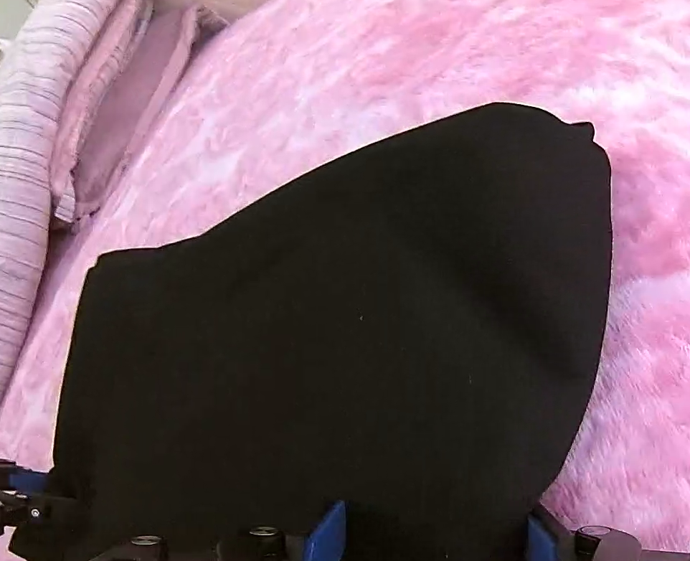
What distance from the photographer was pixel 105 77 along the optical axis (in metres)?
0.71

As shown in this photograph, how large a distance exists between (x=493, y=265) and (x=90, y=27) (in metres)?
0.77

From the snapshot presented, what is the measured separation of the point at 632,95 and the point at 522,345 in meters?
0.13

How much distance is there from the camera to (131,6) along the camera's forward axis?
708 mm

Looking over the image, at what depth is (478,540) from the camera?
0.12m

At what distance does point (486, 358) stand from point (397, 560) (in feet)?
0.20

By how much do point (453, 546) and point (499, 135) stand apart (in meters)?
0.12

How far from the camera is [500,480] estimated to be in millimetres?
124

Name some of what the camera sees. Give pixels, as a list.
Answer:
- striped lilac pillow [6, 183]

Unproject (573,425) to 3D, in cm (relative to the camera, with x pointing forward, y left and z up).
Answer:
(12.8, -6.0, -3.7)

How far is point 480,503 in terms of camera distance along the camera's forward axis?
124mm

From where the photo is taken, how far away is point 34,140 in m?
0.65

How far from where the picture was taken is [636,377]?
0.455 ft

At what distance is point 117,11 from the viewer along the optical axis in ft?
2.31

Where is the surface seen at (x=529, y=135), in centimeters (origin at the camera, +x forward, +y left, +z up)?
(16.1, -5.7, 4.9)
